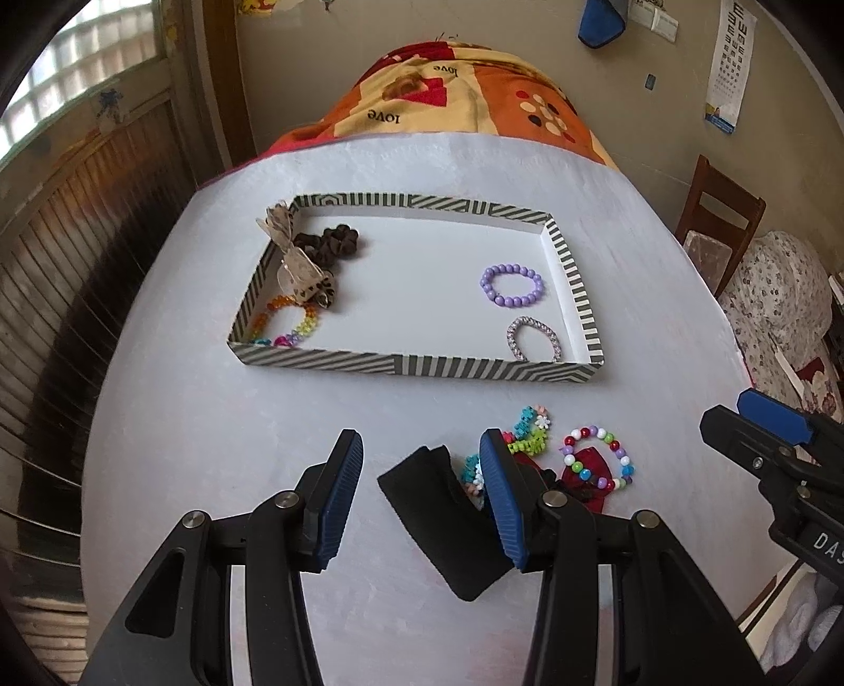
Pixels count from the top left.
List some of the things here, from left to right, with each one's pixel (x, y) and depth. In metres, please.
- striped cardboard box: [249, 353]; 0.252 m
- colorful bead bracelet: [306, 327]; 0.291 m
- dark brown scrunchie: [323, 250]; 0.325 m
- orange patterned blanket: [436, 86]; 0.470 m
- purple bead bracelet: [489, 273]; 0.337 m
- colorful bead bracelet: [528, 436]; 0.251 m
- colorful bead bracelet: [570, 441]; 0.244 m

